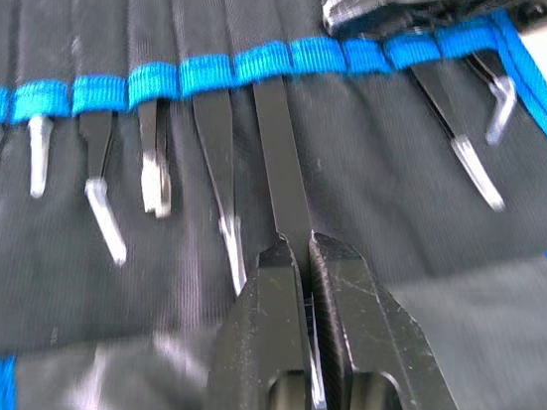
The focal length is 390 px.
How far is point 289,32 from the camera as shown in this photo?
139 millimetres

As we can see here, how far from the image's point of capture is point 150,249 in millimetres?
118

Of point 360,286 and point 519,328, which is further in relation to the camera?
point 519,328

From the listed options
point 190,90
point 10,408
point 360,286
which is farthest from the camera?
point 190,90

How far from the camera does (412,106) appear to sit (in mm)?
138

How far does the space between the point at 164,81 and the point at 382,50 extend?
0.257ft

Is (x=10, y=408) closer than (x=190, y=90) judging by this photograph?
Yes

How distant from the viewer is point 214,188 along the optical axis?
12.2 cm

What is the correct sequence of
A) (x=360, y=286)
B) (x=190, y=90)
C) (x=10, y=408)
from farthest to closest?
(x=190, y=90) > (x=10, y=408) > (x=360, y=286)

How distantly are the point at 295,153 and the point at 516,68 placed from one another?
3.52 inches

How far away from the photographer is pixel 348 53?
0.454 feet

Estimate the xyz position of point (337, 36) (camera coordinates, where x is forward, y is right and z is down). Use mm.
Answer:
(138, 22, -59)

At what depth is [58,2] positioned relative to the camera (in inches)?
5.79

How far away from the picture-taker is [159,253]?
0.387 ft

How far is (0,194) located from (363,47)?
0.425 ft

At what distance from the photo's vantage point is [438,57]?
141 mm

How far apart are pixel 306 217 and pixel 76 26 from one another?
0.373 ft

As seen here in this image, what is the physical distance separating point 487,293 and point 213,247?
8.3 cm

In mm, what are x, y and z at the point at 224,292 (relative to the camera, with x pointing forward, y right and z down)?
(114, -14, 26)

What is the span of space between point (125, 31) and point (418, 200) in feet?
0.396

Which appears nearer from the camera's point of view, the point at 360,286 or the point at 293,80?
the point at 360,286

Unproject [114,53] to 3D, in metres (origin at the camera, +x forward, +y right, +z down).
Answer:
(0.140, -0.057, -0.055)

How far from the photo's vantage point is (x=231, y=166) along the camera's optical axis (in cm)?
12.5
